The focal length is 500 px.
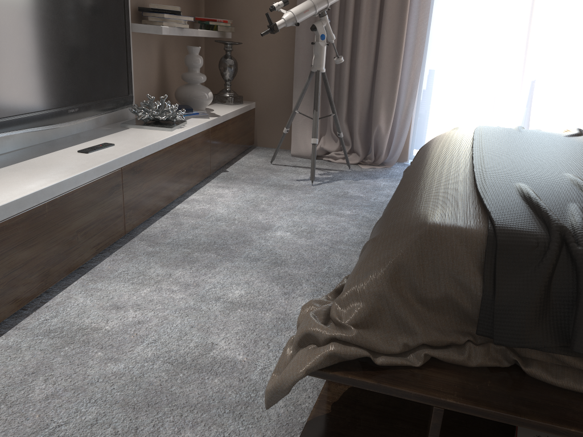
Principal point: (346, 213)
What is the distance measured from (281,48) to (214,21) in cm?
58

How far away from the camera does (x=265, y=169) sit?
12.2 feet

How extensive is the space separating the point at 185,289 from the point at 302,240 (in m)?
0.70

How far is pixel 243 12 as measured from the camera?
4117 millimetres

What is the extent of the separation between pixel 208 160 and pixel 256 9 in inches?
60.8

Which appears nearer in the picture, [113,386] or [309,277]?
[113,386]

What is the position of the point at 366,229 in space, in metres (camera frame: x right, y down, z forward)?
(0.11, 0.09, 2.71)

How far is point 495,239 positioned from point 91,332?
1284 mm

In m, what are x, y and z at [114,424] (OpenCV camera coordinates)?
(-0.58, 0.52, 1.24)

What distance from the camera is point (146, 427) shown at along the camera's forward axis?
124 cm

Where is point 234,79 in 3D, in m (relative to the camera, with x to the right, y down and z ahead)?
(-0.96, -1.15, 4.29)

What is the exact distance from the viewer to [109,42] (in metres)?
2.47

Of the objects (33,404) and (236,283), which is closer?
(33,404)

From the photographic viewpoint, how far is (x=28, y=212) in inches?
64.4

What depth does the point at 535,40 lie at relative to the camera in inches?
153

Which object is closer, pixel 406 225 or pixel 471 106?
pixel 406 225

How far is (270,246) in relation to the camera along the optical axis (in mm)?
2373

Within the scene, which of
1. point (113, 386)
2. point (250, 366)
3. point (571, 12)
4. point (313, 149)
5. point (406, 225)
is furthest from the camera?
point (571, 12)

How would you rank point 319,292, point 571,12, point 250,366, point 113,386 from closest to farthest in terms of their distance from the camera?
point 113,386, point 250,366, point 319,292, point 571,12

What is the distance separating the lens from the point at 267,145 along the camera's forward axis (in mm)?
4452

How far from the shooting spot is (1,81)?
182 centimetres

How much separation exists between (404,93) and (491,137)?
2.02 metres

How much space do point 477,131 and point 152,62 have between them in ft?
7.34
